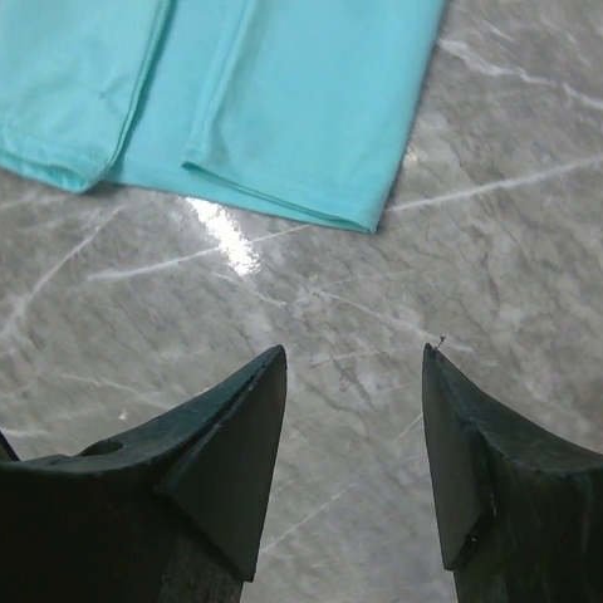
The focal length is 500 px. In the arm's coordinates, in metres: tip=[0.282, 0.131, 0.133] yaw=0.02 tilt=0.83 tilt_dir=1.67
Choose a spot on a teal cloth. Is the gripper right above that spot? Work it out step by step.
Teal cloth: pixel (260, 106)
Spot straight below the gripper: (381, 322)
Offset right in the image ≈ -0.065 m
Offset up in the image ≈ 0.116 m
Image right, in the arm's axes = (cos(yaw), sin(yaw)) = (cos(0.02), sin(0.02)) = (1.000, 0.020)
Image up, in the arm's axes = (-sin(yaw), cos(yaw)) = (-0.020, 1.000)
Move = offset right * image right + offset up * image up = -0.065 * (1.000, 0.020) + 0.116 * (-0.020, 1.000) = (-0.067, 0.115) m
New position = tip + move = (0.282, 0.131) + (-0.067, 0.115) = (0.215, 0.246) m
Distance to move = sqrt((-0.067)^2 + 0.115^2) = 0.133 m
Lined up (within 0.02 m)? 0.133 >= 0.02, so no
